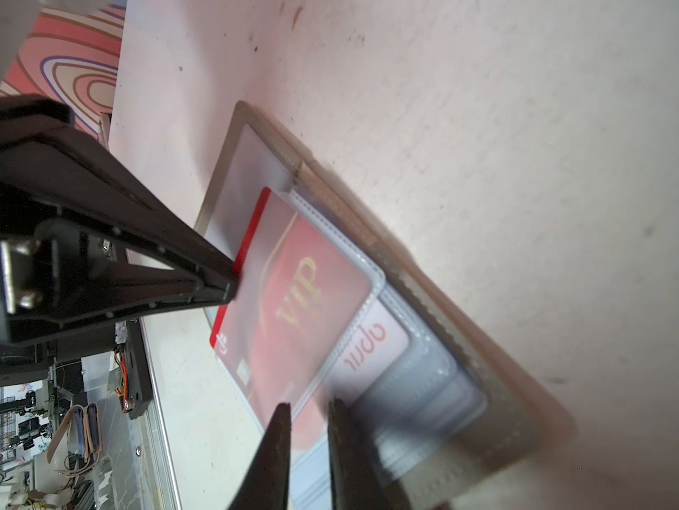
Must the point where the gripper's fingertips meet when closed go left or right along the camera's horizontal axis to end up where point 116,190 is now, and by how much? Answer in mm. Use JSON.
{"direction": "left", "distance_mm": 70}

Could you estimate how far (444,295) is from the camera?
0.260ft

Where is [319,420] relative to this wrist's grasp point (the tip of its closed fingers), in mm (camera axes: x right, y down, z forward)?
(4, 4, 6)

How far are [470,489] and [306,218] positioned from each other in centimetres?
8.3

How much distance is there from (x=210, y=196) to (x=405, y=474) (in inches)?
5.81

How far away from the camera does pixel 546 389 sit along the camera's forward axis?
0.066 metres

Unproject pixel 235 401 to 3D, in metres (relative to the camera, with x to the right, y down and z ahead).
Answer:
(-0.060, 0.078, 0.157)

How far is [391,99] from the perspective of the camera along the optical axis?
0.278ft

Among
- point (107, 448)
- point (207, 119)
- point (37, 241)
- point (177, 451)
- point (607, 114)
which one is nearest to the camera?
point (607, 114)

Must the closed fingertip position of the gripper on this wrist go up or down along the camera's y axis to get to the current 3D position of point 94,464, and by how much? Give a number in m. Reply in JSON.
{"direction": "down", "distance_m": 0.331}

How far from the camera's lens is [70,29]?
325 millimetres

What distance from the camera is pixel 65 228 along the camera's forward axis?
3.45 inches

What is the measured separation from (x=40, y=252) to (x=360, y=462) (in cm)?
11.5

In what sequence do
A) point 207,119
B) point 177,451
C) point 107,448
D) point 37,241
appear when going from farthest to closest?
point 107,448 > point 177,451 > point 207,119 > point 37,241

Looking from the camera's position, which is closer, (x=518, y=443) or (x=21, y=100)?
(x=518, y=443)

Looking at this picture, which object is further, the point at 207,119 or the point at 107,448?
the point at 107,448

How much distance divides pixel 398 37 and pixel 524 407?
94 mm

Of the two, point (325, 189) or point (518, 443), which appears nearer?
point (518, 443)

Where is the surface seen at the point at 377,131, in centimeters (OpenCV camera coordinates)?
(1.1, -3.5, 8.9)

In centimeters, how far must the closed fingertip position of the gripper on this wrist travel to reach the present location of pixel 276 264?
5.0

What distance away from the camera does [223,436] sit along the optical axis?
6.60 inches

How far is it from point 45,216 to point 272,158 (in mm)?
78

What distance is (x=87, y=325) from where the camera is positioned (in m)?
0.099

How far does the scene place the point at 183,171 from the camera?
194 mm

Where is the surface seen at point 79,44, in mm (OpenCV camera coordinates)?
(-341, -259, 339)

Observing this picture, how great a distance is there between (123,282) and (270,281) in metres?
0.063

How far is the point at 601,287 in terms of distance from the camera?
2.36 inches
